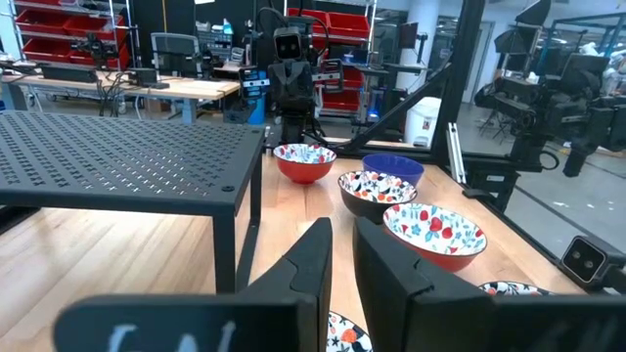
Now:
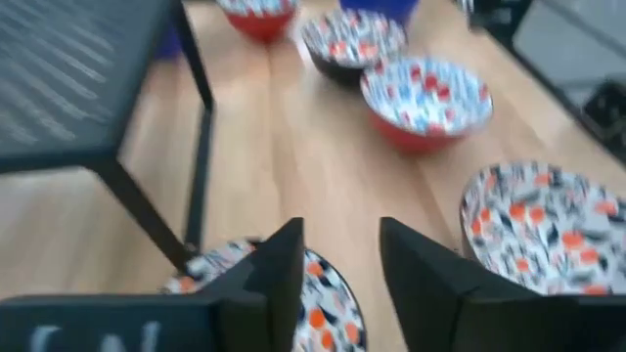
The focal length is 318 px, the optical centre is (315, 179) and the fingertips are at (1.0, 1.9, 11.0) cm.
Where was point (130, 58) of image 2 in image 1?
[245, 164]
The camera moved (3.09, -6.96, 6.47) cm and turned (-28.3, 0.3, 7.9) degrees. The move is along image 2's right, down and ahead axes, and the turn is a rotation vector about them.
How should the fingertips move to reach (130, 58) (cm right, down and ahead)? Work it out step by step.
Match in image 1: (245, 164)
Lens distortion: small
Without the rotation = (245, 164) rotated by (28.3, -0.3, -7.9) degrees = (218, 1)
Disparity in x = 218 - 130 = 88 px
Pixels from centre = 218 - 315 = -97 px
Depth = (focal length * move right - pixels from centre * move ahead) / disparity = (318 * 3.09 - (-97) * 6.47) / 88 = (982.62 - (-627.59)) / 88 = 1610.21 / 88 = 18.3 cm
Right of the camera: about -10.8 cm
Down from the camera: about -7.1 cm
Offset = (right, down, depth) - fingertips = (-10.8, -7.1, 18.3) - (1.0, 1.9, 11.0) = (-11.8, -9.0, 7.3) cm
Between the fingers? no
